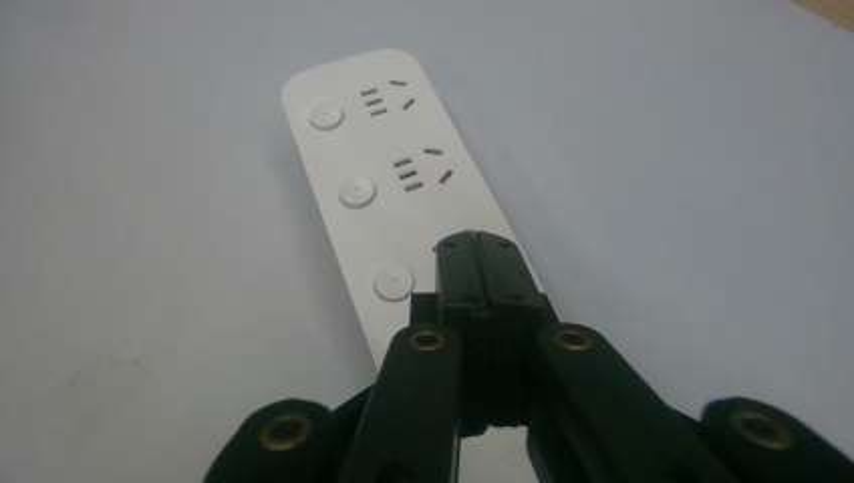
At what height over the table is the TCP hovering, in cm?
8.0 centimeters
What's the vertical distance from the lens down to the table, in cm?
18.4 centimeters
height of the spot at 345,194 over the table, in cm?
3.4 centimeters
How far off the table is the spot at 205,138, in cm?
0.0 centimeters
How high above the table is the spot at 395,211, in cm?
3.2 centimeters
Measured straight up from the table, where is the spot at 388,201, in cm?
3.2 centimeters
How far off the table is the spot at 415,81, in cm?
3.2 centimeters
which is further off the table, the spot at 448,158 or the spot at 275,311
The spot at 448,158
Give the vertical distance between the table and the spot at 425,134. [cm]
3.2 centimeters
